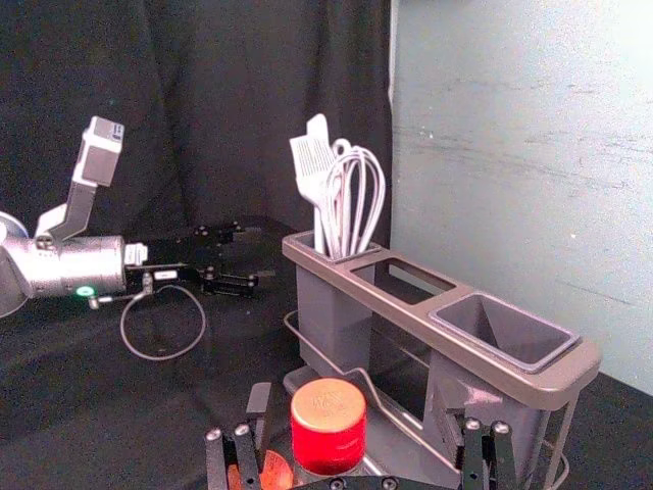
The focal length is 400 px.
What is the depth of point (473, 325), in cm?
25.8
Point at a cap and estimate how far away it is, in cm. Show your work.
Position in the image: (327, 423)
Edge pixels: (291, 426), (365, 426)
Size in the image = 365 - 291 = 74 px
Actual size ≈ 2.8 cm
Distance = focal length * actual size / size in the image = 400 * 2.8 / 74 = 15.1 cm
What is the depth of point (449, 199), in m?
0.88
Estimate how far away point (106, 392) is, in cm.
39.9
